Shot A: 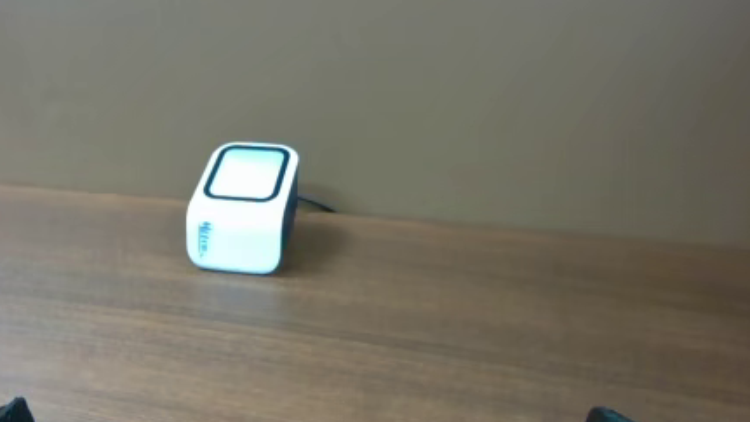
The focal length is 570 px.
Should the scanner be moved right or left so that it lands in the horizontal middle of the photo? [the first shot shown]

Right.

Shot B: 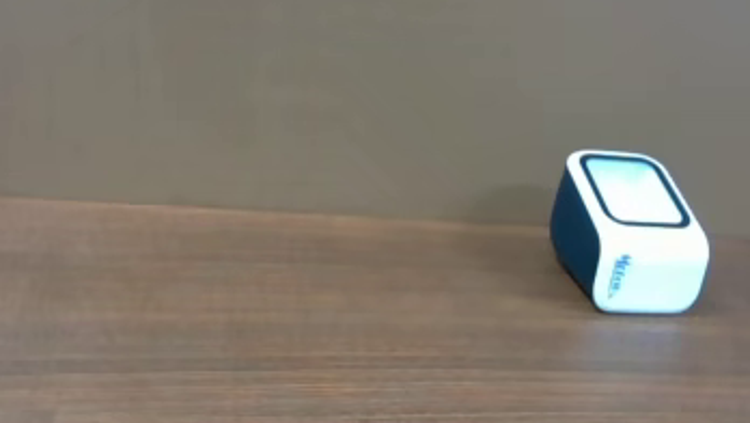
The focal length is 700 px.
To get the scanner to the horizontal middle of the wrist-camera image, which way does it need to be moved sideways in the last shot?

Left.

